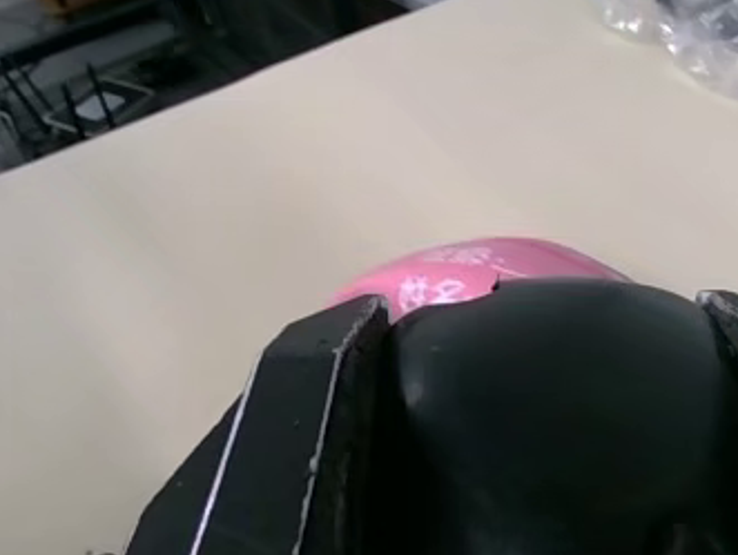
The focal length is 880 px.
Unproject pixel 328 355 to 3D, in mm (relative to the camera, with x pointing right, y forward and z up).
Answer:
(-3, 77, -7)

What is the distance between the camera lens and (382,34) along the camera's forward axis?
0.840 metres

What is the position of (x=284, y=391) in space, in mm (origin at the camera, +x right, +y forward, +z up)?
(-7, 73, -9)

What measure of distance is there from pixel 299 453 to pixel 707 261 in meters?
0.498

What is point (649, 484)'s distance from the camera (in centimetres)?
6.9

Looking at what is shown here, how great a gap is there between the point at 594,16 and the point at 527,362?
77.2 centimetres

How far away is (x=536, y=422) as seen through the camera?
0.073 m

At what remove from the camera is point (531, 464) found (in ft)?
0.231

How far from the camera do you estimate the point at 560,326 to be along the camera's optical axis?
3.14 inches

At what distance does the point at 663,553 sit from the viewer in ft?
0.222

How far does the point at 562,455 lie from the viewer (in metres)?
0.070

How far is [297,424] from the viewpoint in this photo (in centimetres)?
7.0

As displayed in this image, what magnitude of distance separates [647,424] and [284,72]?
0.780m

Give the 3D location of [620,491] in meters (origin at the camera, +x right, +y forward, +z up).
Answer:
(0.020, 0.068, -0.017)

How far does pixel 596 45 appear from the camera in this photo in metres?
0.743
